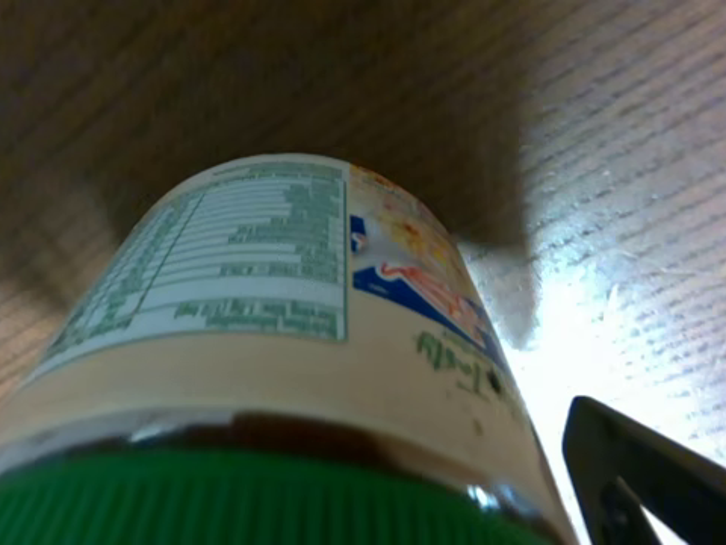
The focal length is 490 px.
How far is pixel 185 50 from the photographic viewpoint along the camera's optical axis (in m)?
0.08

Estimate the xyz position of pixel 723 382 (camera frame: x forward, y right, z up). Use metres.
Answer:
(0.119, 0.082, -0.025)

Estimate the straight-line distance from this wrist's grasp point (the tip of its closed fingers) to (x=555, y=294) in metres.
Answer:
0.06

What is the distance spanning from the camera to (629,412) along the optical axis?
123mm

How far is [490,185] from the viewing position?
0.298 ft

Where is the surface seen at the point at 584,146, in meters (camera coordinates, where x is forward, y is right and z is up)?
(0.088, 0.038, 0.022)

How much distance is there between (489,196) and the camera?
9.2 centimetres

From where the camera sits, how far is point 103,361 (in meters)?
0.05

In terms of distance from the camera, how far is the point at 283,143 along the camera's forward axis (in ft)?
0.28

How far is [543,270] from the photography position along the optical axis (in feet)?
0.33

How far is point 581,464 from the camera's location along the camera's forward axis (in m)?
0.09

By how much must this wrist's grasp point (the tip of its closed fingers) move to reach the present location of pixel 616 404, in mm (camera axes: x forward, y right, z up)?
(27, 68, 3)

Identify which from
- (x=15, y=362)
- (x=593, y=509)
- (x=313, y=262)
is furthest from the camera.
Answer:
(x=15, y=362)

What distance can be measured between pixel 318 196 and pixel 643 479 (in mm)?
60

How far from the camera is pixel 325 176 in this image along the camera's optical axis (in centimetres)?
7.9

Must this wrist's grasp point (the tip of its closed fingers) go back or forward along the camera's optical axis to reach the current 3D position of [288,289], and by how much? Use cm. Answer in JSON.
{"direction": "back", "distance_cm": 3.8}

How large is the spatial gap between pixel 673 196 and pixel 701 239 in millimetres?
12

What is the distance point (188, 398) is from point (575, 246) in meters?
0.08

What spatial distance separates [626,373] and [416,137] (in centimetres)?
7.5

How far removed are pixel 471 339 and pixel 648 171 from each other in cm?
5.1

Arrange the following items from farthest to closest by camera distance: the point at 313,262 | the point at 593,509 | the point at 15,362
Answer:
the point at 15,362
the point at 593,509
the point at 313,262

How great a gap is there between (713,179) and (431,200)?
5.0cm

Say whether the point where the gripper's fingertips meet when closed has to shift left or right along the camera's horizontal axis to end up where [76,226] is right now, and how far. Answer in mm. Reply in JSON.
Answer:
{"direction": "left", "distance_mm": 48}

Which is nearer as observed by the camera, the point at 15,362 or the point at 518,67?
the point at 518,67

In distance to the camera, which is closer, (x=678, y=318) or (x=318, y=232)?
(x=318, y=232)

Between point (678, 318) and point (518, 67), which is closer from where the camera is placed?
point (518, 67)

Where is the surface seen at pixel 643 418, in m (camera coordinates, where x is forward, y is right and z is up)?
(0.124, 0.068, -0.035)
